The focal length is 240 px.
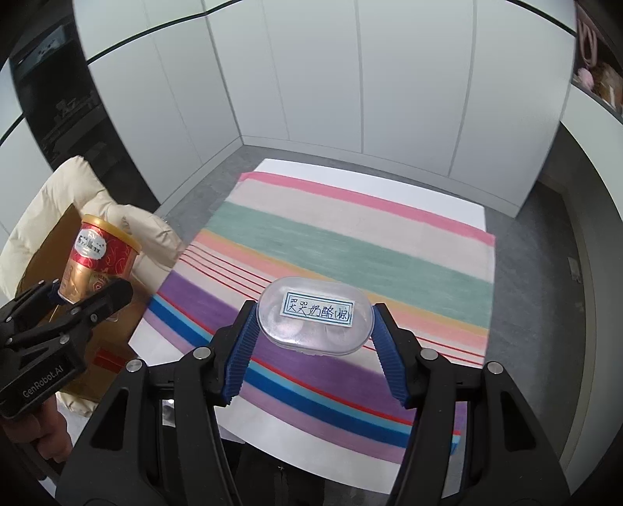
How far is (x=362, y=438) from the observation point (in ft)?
0.728

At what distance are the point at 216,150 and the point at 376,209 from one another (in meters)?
1.355

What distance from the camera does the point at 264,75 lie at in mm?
1062

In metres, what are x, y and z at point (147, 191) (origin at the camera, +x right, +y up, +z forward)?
(-0.913, 0.300, 1.075)

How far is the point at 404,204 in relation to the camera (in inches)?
17.50

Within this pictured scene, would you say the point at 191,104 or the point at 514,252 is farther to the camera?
the point at 191,104

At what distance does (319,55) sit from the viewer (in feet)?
2.783

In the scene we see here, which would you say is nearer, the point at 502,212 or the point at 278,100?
the point at 502,212

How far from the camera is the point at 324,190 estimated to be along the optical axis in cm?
49.0

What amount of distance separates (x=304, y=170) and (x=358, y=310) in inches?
18.82

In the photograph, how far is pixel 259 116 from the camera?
4.348ft

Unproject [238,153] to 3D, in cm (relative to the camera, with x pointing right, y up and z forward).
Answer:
(-51.7, 64.3, 152.9)

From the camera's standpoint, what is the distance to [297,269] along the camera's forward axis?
0.384 meters

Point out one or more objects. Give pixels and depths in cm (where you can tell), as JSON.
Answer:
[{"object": "striped cloth", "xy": [351, 241], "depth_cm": 40.5}, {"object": "clear oval case", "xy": [314, 321]}]

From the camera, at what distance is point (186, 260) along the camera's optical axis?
16.44 inches

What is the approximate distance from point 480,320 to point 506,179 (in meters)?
0.946

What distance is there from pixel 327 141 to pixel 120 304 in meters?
1.308

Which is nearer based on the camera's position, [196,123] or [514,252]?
[514,252]
